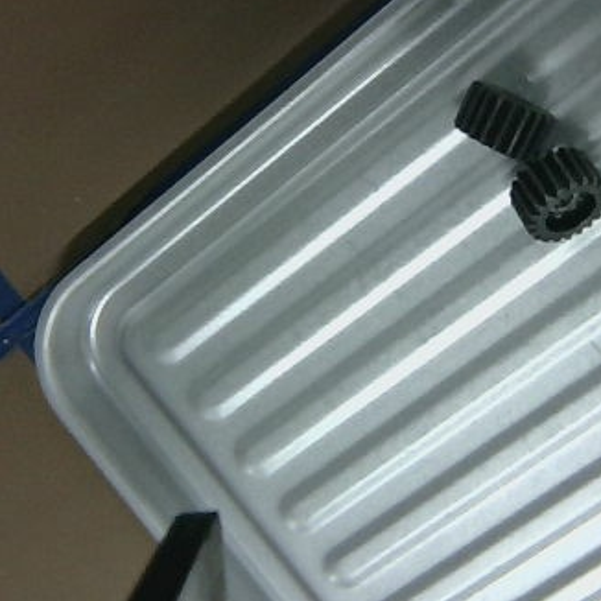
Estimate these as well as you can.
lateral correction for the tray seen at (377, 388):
left
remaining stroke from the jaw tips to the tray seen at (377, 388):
7 centimetres
